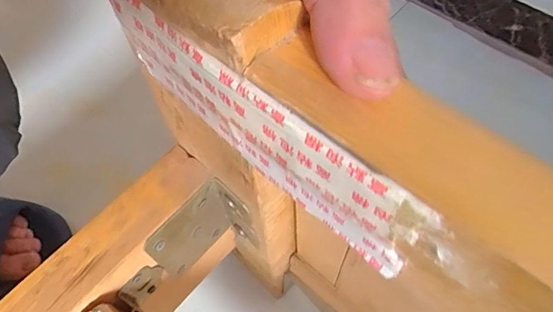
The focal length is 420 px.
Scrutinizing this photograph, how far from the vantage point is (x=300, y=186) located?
0.520 ft

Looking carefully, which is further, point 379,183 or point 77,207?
point 77,207

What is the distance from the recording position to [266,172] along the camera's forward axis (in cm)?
17.3

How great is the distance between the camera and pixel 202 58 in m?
0.140

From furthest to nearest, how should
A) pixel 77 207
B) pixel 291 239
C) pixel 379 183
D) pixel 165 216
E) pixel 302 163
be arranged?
1. pixel 77 207
2. pixel 291 239
3. pixel 165 216
4. pixel 302 163
5. pixel 379 183

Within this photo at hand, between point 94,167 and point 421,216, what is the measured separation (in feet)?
1.879

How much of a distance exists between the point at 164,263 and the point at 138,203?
5.2cm

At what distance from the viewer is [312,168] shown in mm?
135

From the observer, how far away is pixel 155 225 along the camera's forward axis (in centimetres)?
25.7

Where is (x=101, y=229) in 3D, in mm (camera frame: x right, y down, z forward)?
(-107, 45, 256)

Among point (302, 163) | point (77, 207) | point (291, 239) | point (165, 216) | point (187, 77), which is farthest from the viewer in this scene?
point (77, 207)

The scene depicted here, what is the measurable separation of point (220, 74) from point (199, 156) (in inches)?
5.46

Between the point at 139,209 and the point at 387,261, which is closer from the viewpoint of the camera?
the point at 387,261

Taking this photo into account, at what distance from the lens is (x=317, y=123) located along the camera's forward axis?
0.124 metres

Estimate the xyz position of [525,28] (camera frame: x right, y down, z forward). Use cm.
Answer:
(36.0, -18.4, 60.6)

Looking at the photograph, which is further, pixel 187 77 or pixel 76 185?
pixel 76 185

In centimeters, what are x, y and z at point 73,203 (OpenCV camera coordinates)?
(-27.3, 6.3, 56.5)

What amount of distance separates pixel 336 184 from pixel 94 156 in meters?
0.554

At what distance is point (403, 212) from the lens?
116 millimetres

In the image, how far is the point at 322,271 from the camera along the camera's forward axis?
0.358m

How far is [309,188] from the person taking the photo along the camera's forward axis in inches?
5.99

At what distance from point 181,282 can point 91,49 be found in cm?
159.5

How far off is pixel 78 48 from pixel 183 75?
68.29 inches
